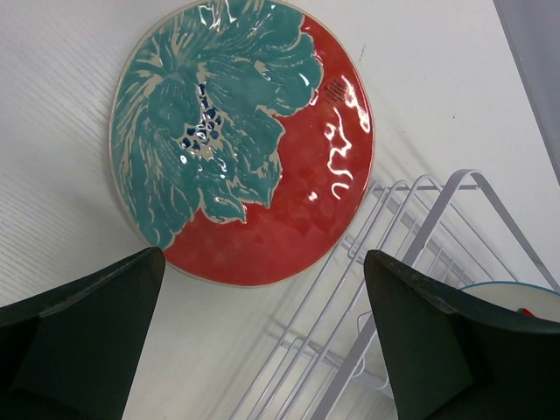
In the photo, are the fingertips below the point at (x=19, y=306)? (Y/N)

N

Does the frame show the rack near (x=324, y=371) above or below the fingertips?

below

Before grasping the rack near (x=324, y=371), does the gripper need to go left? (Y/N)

N

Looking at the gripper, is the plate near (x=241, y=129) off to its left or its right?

left

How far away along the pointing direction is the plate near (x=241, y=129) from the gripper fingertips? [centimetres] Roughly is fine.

14 cm

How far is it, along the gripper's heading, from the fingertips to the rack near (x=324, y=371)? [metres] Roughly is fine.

0.02 m

